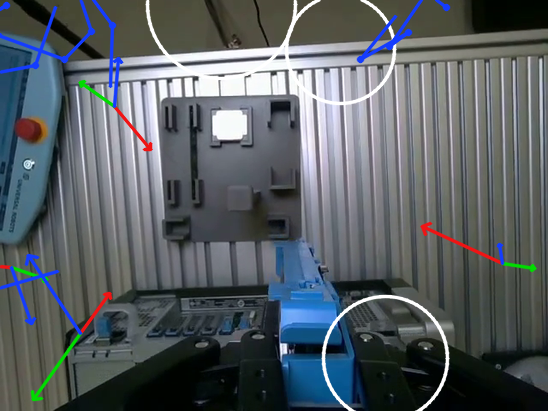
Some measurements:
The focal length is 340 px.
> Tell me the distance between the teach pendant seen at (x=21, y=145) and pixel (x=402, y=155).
21.9 inches
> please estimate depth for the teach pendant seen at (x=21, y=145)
18.6 inches
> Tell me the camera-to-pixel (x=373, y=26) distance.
50.9 inches
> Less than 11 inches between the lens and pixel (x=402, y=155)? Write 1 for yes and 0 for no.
0
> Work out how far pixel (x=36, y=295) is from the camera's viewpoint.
20.8 inches
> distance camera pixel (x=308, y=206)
20.1 inches
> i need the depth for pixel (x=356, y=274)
20.3 inches
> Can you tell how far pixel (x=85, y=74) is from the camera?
20.0 inches
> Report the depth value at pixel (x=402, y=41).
19.5 inches
